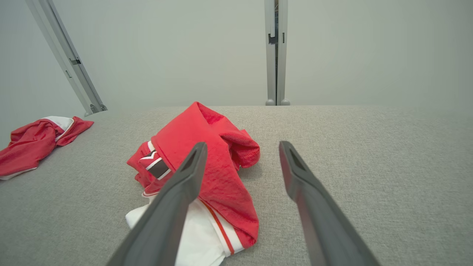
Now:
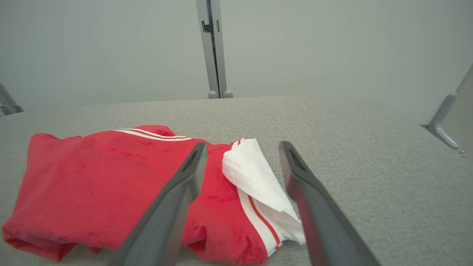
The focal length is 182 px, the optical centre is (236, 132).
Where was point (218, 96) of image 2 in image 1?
[275, 104]
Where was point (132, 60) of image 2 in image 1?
[201, 69]
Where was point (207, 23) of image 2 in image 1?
[273, 35]
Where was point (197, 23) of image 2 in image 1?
[264, 35]
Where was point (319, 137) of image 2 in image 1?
[407, 149]
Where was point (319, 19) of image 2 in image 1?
[391, 29]
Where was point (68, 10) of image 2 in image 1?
[153, 25]
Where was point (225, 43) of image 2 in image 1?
[289, 53]
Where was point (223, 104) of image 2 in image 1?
[293, 110]
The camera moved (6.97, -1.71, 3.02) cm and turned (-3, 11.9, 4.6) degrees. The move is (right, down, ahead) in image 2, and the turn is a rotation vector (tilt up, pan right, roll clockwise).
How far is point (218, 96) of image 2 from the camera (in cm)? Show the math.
In image 1: (275, 104)
Lens distortion: small
Corrected for the turn = (275, 104) rotated by (3, -11.9, -4.6) degrees = (234, 93)
Shift in x = 234 - 218 = 16 px
Pixels from centre = 234 - 236 = -2 px
Depth = (focal length · move right - pixels from centre · move ahead) / shift = (182 · 6.97 - (-2) · 3.02) / 16 = (1268.54 - (-6.04)) / 16 = 1274.58 / 16 = 79.7 cm
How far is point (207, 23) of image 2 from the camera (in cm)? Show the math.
In image 1: (273, 35)
Lens distortion: small
Corrected for the turn = (273, 35) rotated by (3, -11.9, -4.6) degrees = (227, 23)
Shift in x = 227 - 207 = 20 px
Pixels from centre = 227 - 236 = -9 px
Depth = (focal length · move right - pixels from centre · move ahead) / shift = (182 · 6.97 - (-9) · 3.02) / 20 = (1268.54 - (-27.18)) / 20 = 1295.72 / 20 = 64.8 cm
